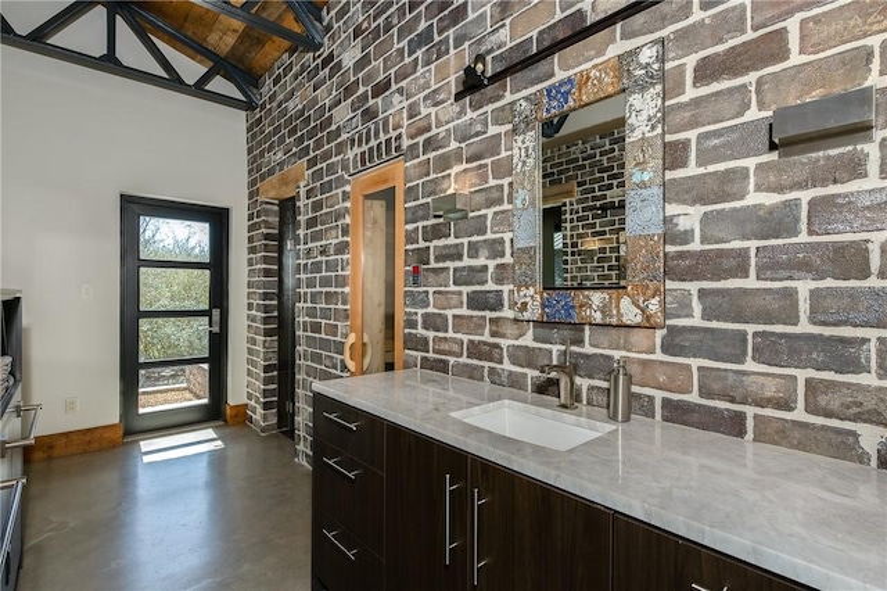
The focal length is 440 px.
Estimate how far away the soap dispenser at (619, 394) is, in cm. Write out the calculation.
Edges: (619, 358), (619, 422)
True size ≈ 20.7 cm
Apparent size = 422 - 358 = 64 px
Distance = focal length × true size / apparent size = 440 × 20.7 / 64 = 142.3 cm
